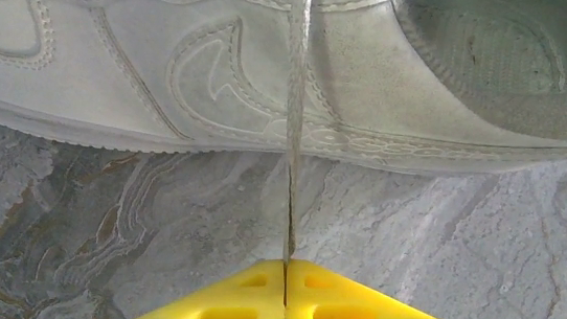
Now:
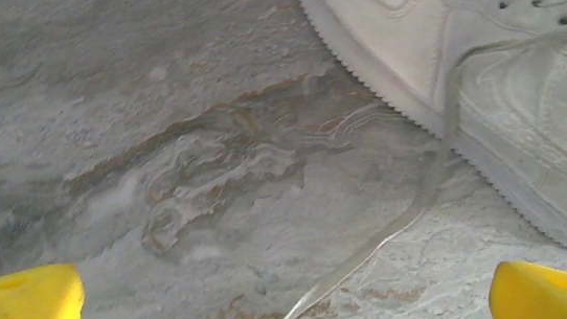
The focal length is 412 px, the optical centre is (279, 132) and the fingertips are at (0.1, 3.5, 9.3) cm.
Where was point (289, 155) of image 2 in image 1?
[84, 300]
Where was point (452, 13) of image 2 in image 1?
[108, 15]
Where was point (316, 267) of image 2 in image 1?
out of view
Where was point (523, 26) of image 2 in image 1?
out of view
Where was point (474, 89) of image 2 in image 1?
[216, 109]
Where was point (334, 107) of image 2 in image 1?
[96, 200]
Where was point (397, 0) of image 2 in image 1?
[26, 38]
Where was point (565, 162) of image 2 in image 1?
[393, 147]
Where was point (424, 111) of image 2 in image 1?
[193, 148]
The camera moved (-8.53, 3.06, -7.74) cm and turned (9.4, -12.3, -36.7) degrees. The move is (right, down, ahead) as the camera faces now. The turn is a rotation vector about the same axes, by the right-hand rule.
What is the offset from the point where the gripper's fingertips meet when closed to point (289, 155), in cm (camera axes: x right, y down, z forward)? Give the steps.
Same point in image 1: (84, 300)
Lens distortion: small
Without the rotation = (84, 300) rotated by (-9.4, 12.3, 36.7) degrees = (94, 237)
Parallax in x = 94 - 289 = -195 px
Pixels from centre = 94 - 279 = -185 px
Depth = (focal length * move right - pixels from centre * move ahead) / parallax = (412 * (-8.53) - (-185) * (-7.74)) / (-195) = (-3514.36 - 1431.9) / (-195) = -4946.26 / (-195) = 25.4 cm
Right of the camera = (x - centre x) * depth / focal length = (289 - 279) * 25.4 / 412 = 0.6 cm
Down from the camera = (y - centre y) * depth / focal length = (155 - 132) * 25.4 / 412 = 1.4 cm
Offset = (right, down, depth) - fingertips = (0.6, 1.4, 25.4) - (0.1, 3.5, 9.3) = (0.5, -2.1, 16.1) cm
If I closed now, would that point be between the fingertips? no
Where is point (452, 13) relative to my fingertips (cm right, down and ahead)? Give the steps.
Same point in image 1: (108, 15)
Lens distortion: small
Without the rotation = (108, 15) rotated by (-9.4, 12.3, 36.7) degrees = (277, 40)
Parallax in x = 277 - 452 = -175 px
Pixels from centre = 277 - 279 = -2 px
Depth = (focal length * move right - pixels from centre * move ahead) / parallax = (412 * (-8.53) - (-2) * (-7.74)) / (-175) = (-3514.36 - 15.48) / (-175) = -3529.84 / (-175) = 20.2 cm
Right of the camera = (x - centre x) * depth / focal length = (452 - 279) * 20.2 / 412 = 8.5 cm
Down from the camera = (y - centre y) * depth / focal length = (13 - 132) * 20.2 / 412 = -5.8 cm
Offset = (right, down, depth) - fingertips = (8.5, -5.8, 20.2) - (0.1, 3.5, 9.3) = (8.4, -9.3, 10.9) cm
If I closed now, would that point be between the fingertips? no
